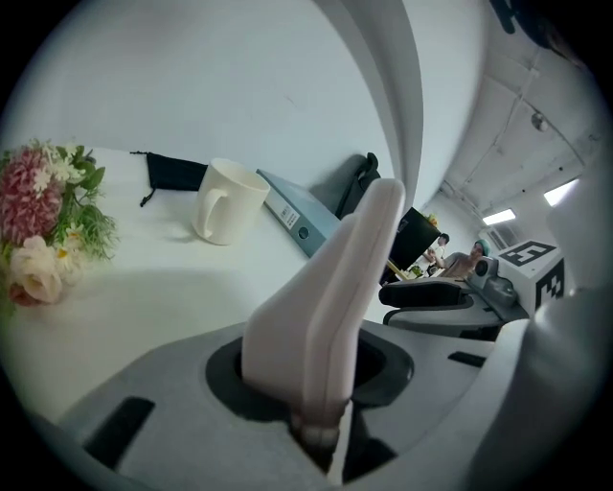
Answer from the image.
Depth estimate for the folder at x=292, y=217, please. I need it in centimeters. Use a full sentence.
The distance between the lens and the folder at x=292, y=217 is 32 cm.
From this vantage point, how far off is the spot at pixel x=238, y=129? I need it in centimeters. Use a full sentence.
The camera is separated from the spot at pixel x=238, y=129 by 32 cm.
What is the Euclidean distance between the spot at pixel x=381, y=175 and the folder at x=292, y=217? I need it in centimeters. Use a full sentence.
The vector from the spot at pixel x=381, y=175 to the folder at x=292, y=217 has a length of 113 cm.
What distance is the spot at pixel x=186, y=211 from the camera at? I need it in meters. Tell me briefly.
The depth of the spot at pixel x=186, y=211 is 0.18 m.
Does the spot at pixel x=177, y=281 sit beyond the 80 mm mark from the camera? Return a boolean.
true
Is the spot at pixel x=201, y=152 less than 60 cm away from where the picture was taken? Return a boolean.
true
